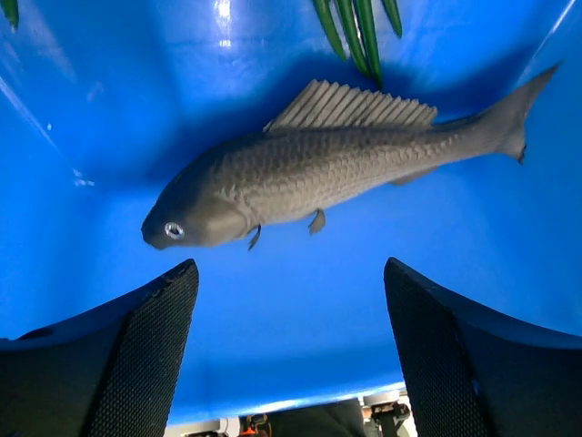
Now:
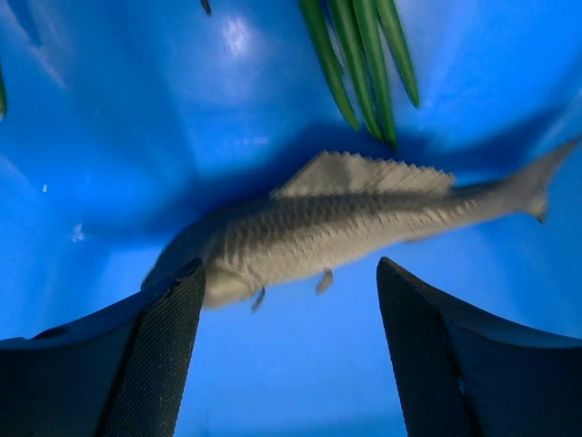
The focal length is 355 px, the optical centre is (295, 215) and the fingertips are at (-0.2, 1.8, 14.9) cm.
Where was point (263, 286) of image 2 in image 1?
[259, 223]
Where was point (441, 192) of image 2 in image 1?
[425, 125]
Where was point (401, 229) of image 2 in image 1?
[389, 165]
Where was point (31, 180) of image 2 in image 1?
[37, 116]
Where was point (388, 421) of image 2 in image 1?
[381, 352]
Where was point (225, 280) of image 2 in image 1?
[222, 212]
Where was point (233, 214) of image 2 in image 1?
[229, 146]
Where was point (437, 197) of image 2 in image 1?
[422, 130]
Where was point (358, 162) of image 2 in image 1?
[347, 93]
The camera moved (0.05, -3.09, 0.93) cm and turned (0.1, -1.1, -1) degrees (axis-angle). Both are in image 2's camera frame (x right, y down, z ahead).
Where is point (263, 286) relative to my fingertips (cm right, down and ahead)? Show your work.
Same point in image 1: (259, 223)
Lens distortion: small
Corrected for the turn = (259, 223) rotated by (-0.1, 1.1, 1) degrees = (266, 223)
Parallax in y = 223 - 286 = -63 px
Pixels from centre = 223 - 215 = 8 px
Depth = (focal length × move down - pixels from centre × move ahead) / parallax = (355 × (-3.09) - 8 × 0.93) / (-63) = (-1096.95 - 7.44) / (-63) = -1104.39 / (-63) = 17.5 cm
Right of the camera = (x - centre x) × depth / focal length = (263 - 295) × 17.5 / 355 = -1.6 cm
Down from the camera = (y - centre y) × depth / focal length = (286 - 215) × 17.5 / 355 = 3.5 cm
From the fingertips = (right, down, depth) - fingertips = (-1.6, 3.5, 17.5) - (-0.2, 1.8, 14.9) = (-1.4, 1.7, 2.6) cm
Between the fingers? no
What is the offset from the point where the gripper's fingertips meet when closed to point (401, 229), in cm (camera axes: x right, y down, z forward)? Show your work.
Same point in image 1: (389, 165)
Lens distortion: small
Corrected for the turn = (389, 165) rotated by (-0.1, 1.1, 1) degrees = (397, 167)
Parallax in y = 167 - 229 = -62 px
Pixels from centre = 167 - 215 = -48 px
Depth = (focal length × move down - pixels from centre × move ahead) / parallax = (355 × (-3.09) - (-48) × 0.93) / (-62) = (-1096.95 - (-44.64)) / (-62) = -1052.31 / (-62) = 17.0 cm
Right of the camera = (x - centre x) × depth / focal length = (401 - 295) × 17.0 / 355 = 5.1 cm
Down from the camera = (y - centre y) × depth / focal length = (229 - 215) × 17.0 / 355 = 0.7 cm
From the fingertips = (right, down, depth) - fingertips = (5.1, 0.7, 17.0) - (-0.2, 1.8, 14.9) = (5.3, -1.1, 2.1) cm
Between the fingers? no
